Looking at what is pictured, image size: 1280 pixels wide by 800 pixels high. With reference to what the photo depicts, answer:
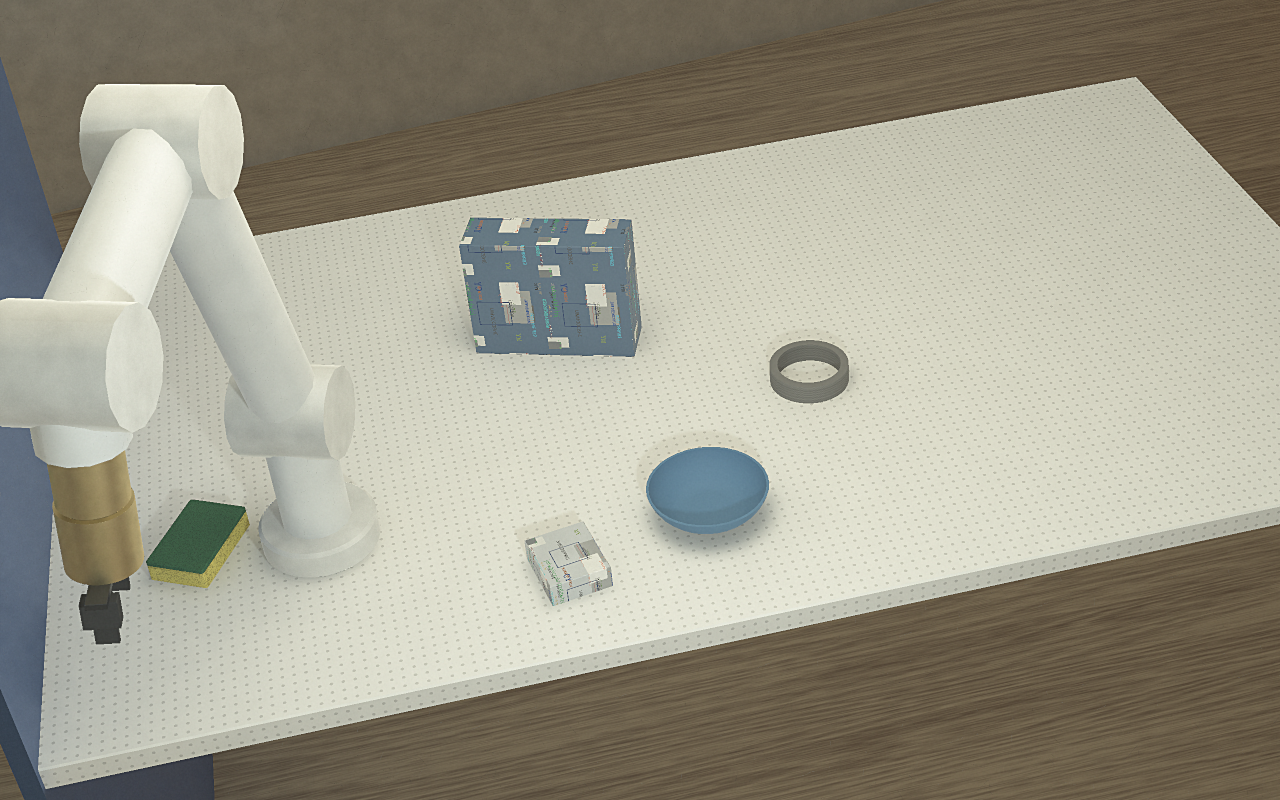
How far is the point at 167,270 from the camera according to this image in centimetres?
251.2

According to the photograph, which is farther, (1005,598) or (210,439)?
(1005,598)

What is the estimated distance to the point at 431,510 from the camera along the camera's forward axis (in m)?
2.068

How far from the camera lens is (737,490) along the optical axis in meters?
2.044

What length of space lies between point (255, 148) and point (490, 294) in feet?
8.128

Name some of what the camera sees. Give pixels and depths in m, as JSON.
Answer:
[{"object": "bowl", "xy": [707, 489], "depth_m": 2.053}]

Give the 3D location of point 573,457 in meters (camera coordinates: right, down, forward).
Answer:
(-0.077, 0.067, 2.123)

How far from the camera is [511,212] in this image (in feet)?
8.407

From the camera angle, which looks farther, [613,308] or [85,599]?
[613,308]

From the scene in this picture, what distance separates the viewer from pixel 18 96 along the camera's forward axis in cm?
426.3

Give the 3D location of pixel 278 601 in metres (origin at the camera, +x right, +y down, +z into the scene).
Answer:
(-0.389, 0.217, 1.968)

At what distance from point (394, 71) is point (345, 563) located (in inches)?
108.91

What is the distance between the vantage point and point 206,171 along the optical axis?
1565 millimetres

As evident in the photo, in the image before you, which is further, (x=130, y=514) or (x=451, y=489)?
(x=451, y=489)

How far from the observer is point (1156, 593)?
314.4cm

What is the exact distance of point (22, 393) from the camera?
1371mm

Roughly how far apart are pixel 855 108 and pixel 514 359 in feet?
8.112

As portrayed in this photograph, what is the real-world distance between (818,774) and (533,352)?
977 millimetres
